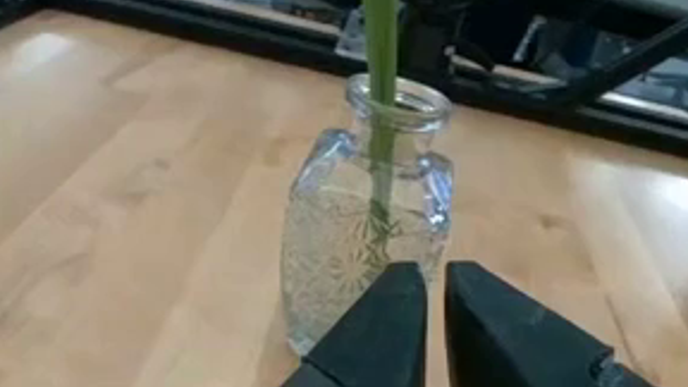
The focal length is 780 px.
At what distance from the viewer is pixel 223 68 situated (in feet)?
2.323

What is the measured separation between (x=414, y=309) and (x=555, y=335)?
16 mm

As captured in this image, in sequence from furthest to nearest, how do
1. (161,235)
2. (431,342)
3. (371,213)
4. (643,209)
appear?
(643,209) → (161,235) → (431,342) → (371,213)

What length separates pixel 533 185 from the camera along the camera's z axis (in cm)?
61.2

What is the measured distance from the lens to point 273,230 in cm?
46.4

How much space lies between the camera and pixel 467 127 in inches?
27.43

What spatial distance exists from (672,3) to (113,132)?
95.2cm

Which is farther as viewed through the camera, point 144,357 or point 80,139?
point 80,139

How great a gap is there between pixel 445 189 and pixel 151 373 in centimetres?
14.8

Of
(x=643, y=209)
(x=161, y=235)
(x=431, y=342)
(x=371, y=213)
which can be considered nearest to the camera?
(x=371, y=213)

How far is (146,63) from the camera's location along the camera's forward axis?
67.8cm

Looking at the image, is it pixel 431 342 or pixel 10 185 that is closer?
pixel 431 342

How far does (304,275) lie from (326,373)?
26.7 cm

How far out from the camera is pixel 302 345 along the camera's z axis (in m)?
0.358

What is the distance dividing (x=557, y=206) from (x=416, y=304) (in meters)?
0.516

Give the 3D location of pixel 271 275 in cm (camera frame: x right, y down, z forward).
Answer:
(-3.9, 4.4, 42.0)

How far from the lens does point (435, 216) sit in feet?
1.052

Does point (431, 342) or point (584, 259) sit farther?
point (584, 259)

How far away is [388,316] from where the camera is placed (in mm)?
86

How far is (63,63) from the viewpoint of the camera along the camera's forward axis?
0.636 meters

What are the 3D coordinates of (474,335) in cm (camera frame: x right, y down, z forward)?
(1.5, 1.6, 8.7)

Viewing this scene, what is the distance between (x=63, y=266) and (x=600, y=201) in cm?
40.9

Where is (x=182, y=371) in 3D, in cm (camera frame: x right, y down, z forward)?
(-7.0, 7.7, 34.0)
